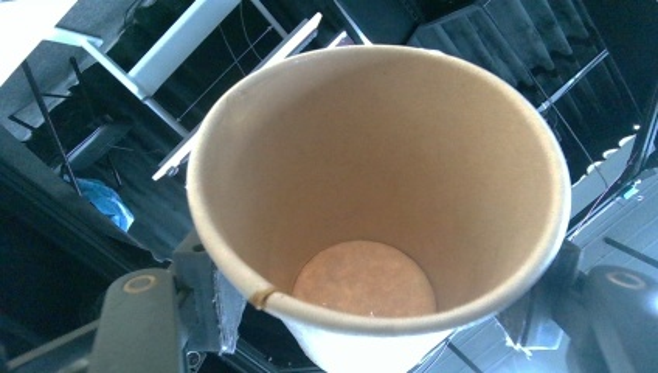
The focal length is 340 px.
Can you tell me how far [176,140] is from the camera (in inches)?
77.89

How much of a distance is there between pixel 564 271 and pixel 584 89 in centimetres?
288.1

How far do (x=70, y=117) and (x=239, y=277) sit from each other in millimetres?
2265

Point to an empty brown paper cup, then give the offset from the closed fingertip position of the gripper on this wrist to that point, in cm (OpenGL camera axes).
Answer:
(373, 193), offset (1.0, 0.6, -2.4)

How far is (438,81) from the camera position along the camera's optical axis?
87mm

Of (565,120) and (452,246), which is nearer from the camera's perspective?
(452,246)

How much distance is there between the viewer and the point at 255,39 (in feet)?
6.03

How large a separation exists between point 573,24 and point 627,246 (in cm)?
206.2

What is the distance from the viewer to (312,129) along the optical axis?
0.334ft

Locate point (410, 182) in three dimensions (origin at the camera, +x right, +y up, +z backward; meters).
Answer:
(0.030, 0.002, -0.121)

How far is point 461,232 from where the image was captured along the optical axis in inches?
4.10

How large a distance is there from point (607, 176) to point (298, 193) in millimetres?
3123

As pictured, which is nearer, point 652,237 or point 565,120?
point 565,120

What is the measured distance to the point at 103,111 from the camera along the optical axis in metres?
1.86

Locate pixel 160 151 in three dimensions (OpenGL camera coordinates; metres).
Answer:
(-0.981, 0.212, -1.974)

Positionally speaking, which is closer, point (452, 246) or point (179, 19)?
point (452, 246)

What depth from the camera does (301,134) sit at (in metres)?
0.10

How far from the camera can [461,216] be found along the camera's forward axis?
0.334ft
